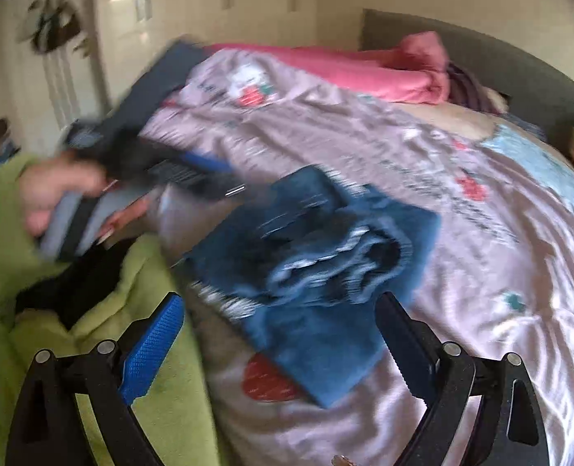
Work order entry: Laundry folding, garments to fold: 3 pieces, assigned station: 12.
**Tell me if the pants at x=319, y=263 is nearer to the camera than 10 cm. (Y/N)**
N

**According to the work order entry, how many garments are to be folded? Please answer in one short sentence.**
The work order specifies that 3 pieces are to be folded.

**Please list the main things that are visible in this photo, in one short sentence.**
The photo shows a bed with a floral cover, a blue garment, a bright pink cloth, a headboard, a person in green clothing, a hand holding a dark device, and gripper jaws.

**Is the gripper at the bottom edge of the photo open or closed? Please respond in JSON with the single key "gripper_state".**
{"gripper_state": "open"}

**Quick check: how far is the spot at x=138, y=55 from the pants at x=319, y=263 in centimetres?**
229.3

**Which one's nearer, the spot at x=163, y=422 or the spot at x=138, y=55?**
spot at x=163, y=422

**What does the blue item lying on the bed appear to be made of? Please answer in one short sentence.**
The blue item appears to be made of soft fabric.

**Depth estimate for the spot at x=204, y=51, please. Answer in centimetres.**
12.8

